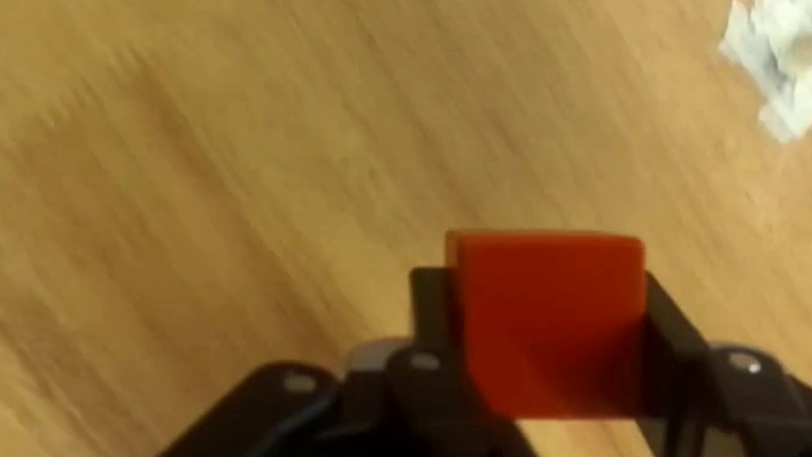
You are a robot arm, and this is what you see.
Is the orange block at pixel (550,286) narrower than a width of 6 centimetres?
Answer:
yes
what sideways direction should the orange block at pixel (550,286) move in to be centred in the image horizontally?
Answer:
left
